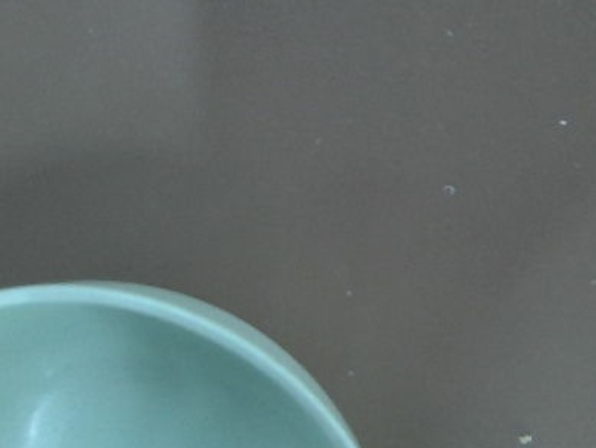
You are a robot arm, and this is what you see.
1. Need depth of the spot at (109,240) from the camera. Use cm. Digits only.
19.7
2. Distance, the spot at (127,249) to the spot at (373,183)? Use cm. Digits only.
7.0
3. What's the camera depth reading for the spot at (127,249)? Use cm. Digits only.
19.7
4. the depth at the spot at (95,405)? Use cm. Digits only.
20.1
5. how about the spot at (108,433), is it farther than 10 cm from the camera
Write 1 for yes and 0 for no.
1
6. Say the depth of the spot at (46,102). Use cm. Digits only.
19.3
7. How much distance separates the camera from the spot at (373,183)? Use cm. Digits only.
18.9
